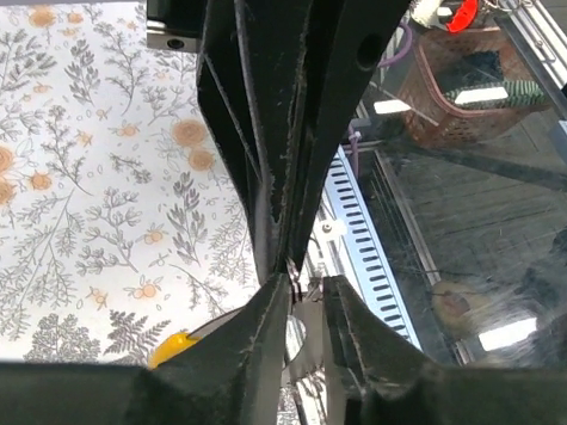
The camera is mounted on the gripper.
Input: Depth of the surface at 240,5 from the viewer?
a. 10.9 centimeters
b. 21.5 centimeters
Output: a. 10.9 centimeters
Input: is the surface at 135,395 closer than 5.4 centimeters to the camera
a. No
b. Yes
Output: b. Yes
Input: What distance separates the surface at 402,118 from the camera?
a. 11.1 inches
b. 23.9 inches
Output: b. 23.9 inches
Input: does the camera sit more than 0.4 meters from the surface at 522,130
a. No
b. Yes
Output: b. Yes
